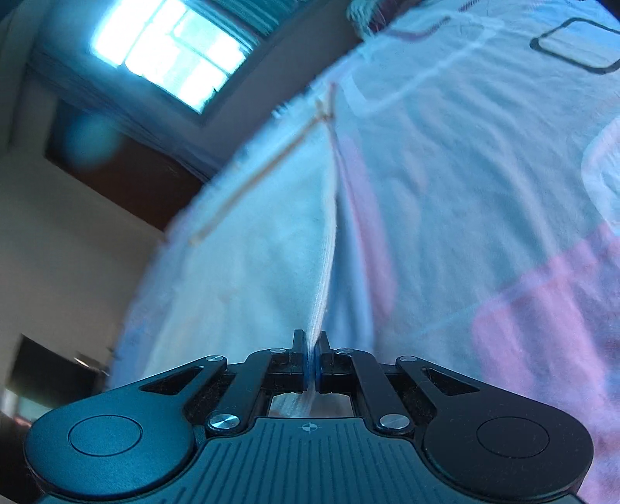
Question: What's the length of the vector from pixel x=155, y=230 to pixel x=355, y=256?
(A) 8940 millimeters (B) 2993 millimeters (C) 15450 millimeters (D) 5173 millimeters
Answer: B

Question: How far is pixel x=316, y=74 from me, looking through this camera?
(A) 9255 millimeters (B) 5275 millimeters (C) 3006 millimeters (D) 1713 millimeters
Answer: D

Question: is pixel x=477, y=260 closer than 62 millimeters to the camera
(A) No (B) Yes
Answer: A

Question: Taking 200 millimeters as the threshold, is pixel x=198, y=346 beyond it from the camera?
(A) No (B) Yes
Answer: B

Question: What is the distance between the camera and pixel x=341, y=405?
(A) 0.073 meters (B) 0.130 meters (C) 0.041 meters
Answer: B

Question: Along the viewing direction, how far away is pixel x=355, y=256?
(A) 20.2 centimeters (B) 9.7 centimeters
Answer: A

